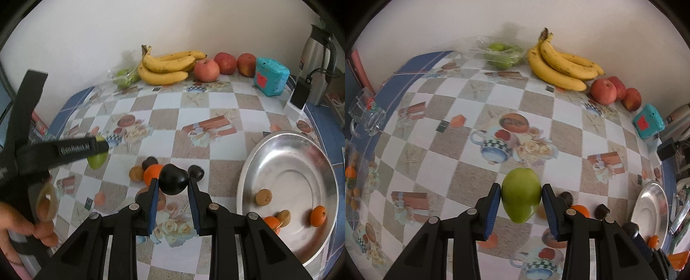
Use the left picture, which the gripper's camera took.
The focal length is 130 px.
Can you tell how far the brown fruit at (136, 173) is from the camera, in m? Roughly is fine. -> 0.20 meters.
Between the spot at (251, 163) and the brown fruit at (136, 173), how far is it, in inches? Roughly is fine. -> 7 inches.
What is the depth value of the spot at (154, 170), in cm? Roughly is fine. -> 18 centimeters.
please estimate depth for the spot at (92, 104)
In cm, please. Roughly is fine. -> 41 centimeters.
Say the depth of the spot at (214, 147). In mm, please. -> 220 millimeters.
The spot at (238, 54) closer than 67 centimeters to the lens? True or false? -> True.
